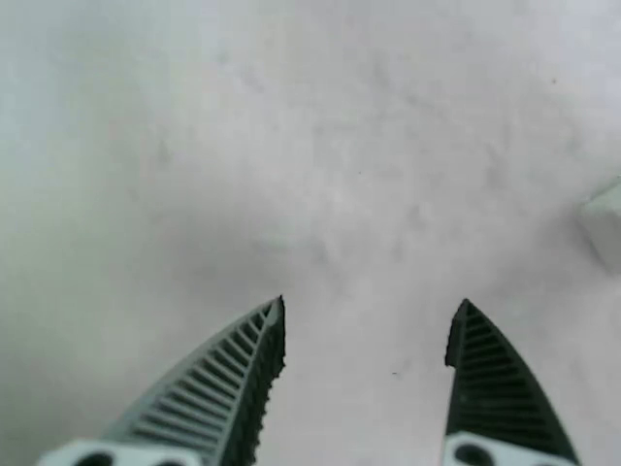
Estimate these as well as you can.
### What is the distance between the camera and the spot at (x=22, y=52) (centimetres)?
17 cm.

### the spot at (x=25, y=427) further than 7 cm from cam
Yes.

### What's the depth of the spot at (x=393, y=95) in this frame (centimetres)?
16 cm.

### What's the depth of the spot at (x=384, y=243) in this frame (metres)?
0.16 m.

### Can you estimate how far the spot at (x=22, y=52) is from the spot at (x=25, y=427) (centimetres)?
14 cm.

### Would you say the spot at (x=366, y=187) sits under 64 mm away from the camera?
No.

